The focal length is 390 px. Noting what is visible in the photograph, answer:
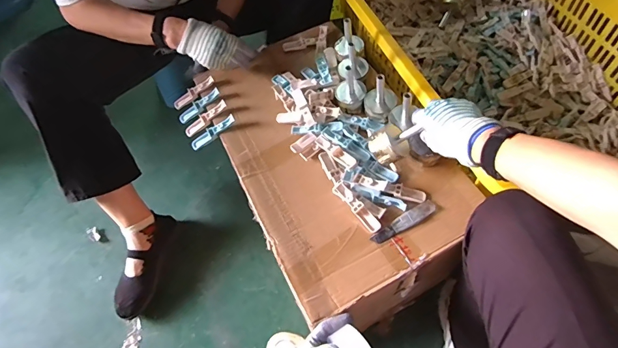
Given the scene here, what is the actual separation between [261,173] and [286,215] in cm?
9.7

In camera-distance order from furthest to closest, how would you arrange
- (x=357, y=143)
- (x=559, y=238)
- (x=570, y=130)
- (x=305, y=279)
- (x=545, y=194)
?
(x=570, y=130) > (x=357, y=143) > (x=305, y=279) > (x=559, y=238) > (x=545, y=194)

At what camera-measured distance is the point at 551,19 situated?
1001mm

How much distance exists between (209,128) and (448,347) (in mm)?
650

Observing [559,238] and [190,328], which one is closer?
[559,238]

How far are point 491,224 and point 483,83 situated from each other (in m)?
0.529

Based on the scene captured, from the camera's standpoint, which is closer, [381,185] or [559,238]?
[559,238]

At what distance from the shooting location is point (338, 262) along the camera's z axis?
0.617 meters

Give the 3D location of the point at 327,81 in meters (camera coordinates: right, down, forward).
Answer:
(0.038, -0.187, 0.778)

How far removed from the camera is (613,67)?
0.929 metres

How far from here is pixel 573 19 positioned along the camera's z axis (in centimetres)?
97.0

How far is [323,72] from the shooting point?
30.76 inches

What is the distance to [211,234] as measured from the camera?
0.972 m

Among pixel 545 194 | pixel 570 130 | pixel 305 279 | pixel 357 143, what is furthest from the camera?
pixel 570 130

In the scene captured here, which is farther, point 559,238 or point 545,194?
point 559,238

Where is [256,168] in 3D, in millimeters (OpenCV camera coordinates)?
(-95, -11, 710)

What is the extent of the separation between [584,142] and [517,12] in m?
0.407

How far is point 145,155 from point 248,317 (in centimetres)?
52.0

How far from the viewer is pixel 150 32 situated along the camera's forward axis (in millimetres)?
755

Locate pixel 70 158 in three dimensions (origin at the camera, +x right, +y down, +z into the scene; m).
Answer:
(-0.489, -0.032, 0.812)

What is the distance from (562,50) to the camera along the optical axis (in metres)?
0.986

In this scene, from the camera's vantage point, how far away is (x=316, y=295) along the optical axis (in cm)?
58.8
